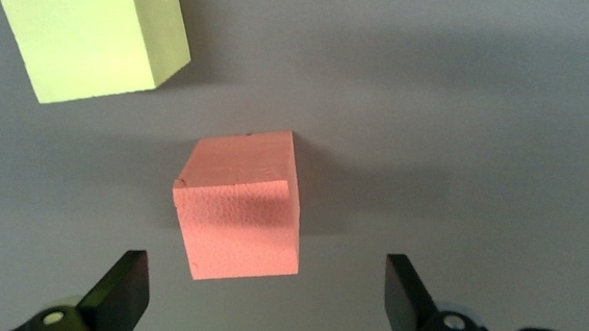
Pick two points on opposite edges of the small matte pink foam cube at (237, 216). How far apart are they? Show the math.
Actual span ~ 8.2 cm
Endpoints: (230, 137), (243, 276)
Span in pixels = sqrt((243 - 230)**2 + (276 - 137)**2) = 140 px
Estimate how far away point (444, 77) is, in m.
0.242
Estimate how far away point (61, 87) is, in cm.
18.9
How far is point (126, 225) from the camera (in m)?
0.284
